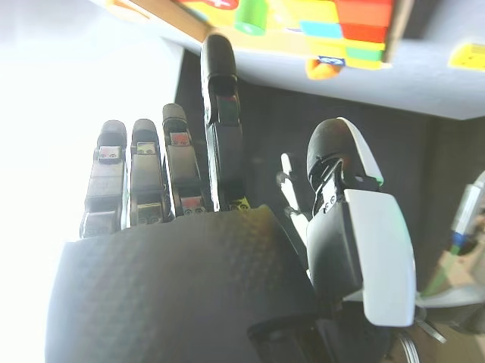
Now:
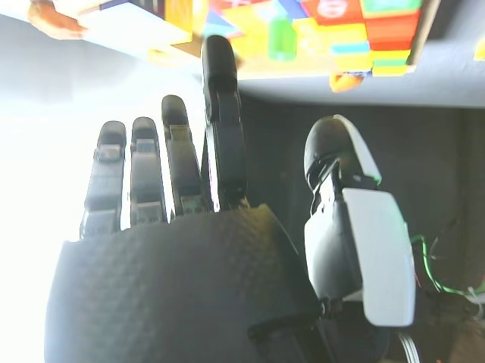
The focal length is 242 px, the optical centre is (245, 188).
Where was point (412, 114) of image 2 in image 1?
[387, 114]
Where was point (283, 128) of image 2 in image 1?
[259, 111]
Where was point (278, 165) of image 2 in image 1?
[250, 148]
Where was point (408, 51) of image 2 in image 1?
[382, 44]
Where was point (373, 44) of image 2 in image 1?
[345, 29]
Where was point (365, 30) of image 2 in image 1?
[336, 10]
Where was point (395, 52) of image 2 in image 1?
[368, 43]
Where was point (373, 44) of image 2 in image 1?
[345, 30]
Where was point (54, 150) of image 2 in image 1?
out of view
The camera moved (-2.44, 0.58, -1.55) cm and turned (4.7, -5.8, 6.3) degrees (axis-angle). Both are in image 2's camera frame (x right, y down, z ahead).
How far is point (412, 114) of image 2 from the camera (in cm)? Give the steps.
Match in image 1: (387, 114)
Lens distortion: too large to triangulate
Depth ≈ 69.2 cm
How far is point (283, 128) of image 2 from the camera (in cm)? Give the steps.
Match in image 1: (259, 111)
Lens distortion: small
Corrected for the turn = (259, 111) rotated by (-4.7, 5.8, -6.3) degrees = (276, 129)
Shift in x = 276 − 283 = -7 px, too small to triangulate
Depth ≈ 76.9 cm
